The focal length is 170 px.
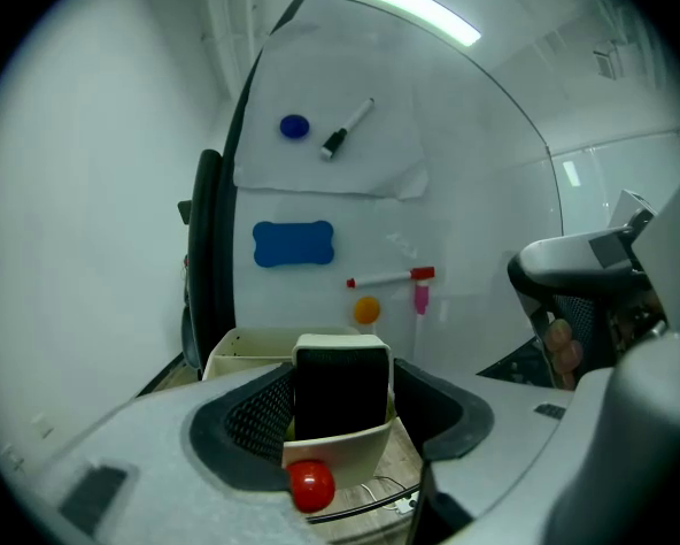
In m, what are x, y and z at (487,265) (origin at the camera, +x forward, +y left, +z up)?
(0.246, -0.253, 0.014)

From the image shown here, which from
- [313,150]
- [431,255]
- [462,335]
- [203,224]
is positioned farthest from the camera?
[462,335]

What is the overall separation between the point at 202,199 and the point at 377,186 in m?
0.173

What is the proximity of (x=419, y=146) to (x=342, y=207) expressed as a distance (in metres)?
0.141

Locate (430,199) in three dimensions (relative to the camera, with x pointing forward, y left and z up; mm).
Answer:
(202, -117, 95)

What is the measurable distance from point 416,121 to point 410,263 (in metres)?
0.208

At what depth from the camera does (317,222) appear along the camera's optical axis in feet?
0.521

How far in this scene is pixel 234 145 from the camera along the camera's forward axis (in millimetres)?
133

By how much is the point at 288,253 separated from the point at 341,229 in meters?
0.059

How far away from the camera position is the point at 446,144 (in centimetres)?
21.0

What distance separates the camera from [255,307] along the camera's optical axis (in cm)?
15.4

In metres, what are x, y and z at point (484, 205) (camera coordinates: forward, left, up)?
(0.239, -0.248, 0.118)

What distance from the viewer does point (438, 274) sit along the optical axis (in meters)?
0.211

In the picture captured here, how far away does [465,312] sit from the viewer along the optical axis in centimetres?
23.4

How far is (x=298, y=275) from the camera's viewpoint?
0.163 m

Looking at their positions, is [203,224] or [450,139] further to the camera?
[450,139]

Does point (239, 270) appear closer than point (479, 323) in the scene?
Yes

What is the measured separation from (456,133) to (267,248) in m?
0.347

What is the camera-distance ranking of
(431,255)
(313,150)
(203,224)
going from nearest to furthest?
(203,224) → (313,150) → (431,255)

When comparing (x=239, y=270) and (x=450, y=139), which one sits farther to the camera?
(x=450, y=139)

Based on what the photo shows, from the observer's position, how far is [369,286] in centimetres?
18.3

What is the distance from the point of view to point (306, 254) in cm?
15.4

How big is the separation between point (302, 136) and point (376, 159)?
0.083 m
